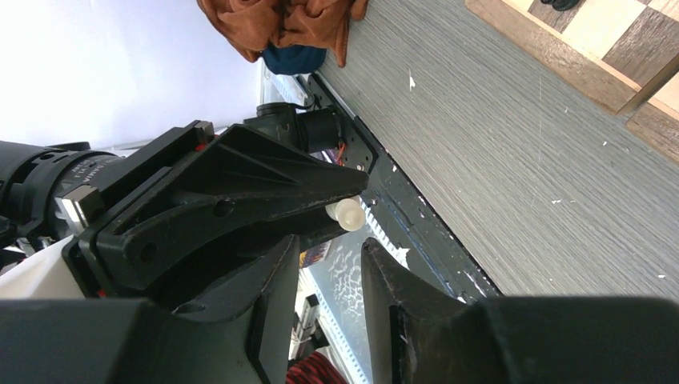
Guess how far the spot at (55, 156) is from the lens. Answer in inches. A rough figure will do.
7
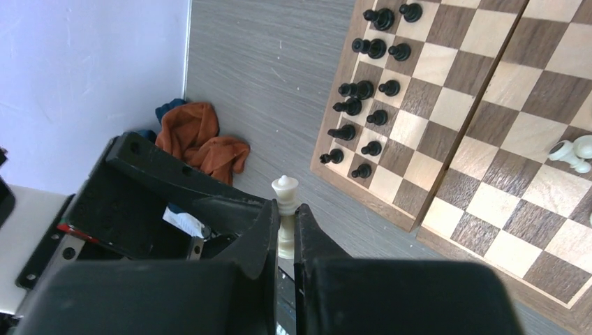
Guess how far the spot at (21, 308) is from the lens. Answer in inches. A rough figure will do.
5
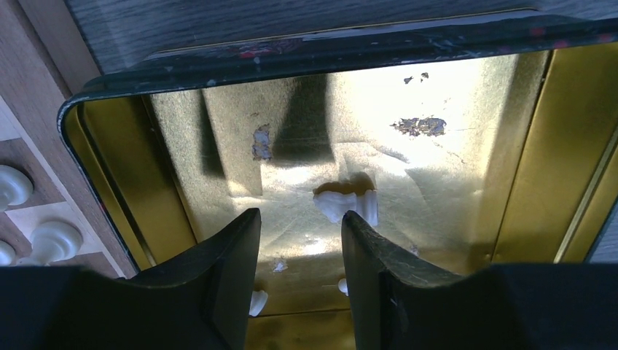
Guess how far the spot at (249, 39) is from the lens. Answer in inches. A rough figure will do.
5
